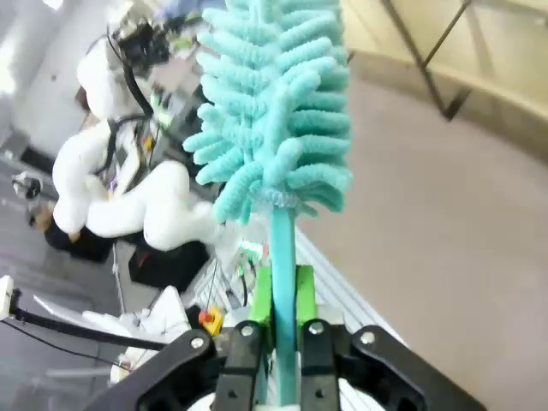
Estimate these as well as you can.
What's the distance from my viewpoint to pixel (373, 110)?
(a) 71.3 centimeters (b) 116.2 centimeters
(a)
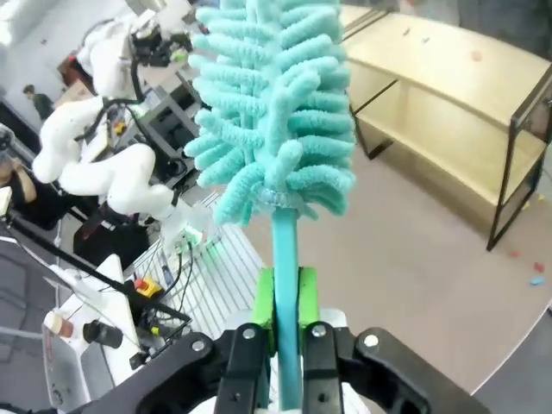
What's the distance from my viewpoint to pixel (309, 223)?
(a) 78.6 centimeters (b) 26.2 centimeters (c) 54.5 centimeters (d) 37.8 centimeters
(a)
